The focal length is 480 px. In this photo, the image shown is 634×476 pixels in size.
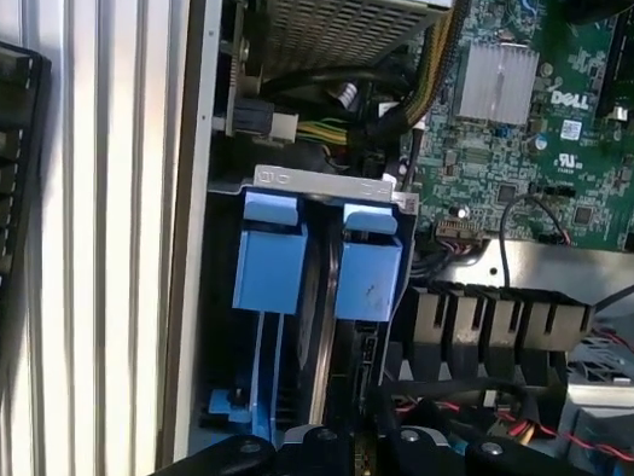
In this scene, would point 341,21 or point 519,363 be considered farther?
point 519,363

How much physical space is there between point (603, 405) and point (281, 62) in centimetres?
24.8

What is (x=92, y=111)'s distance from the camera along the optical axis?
11.32 inches

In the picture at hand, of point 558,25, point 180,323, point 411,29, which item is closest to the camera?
point 180,323

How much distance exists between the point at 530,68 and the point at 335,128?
147mm

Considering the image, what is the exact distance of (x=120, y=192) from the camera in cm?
29.9

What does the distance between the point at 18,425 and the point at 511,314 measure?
12.84 inches

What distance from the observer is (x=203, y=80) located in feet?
0.42

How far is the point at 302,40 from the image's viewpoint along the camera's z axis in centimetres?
19.5

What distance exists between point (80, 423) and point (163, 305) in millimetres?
106

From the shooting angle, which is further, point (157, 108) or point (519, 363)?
point (157, 108)

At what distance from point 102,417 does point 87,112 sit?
20.6 cm

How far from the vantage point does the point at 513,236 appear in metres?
0.32

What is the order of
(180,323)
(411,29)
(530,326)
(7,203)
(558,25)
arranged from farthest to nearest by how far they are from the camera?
1. (558,25)
2. (7,203)
3. (530,326)
4. (411,29)
5. (180,323)

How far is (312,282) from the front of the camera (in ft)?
0.59

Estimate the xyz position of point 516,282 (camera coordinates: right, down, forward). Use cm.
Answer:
(14.1, 3.1, 33.2)

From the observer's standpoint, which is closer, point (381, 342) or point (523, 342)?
point (381, 342)

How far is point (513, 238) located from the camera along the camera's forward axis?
0.32 m

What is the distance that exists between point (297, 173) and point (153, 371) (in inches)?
9.35

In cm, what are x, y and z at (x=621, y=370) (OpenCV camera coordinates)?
(18.0, 7.8, 27.4)

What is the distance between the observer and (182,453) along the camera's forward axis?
147mm

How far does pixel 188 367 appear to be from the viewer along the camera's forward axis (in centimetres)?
14.2

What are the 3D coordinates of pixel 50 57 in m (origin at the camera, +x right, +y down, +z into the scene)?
(-0.155, -0.105, 0.278)
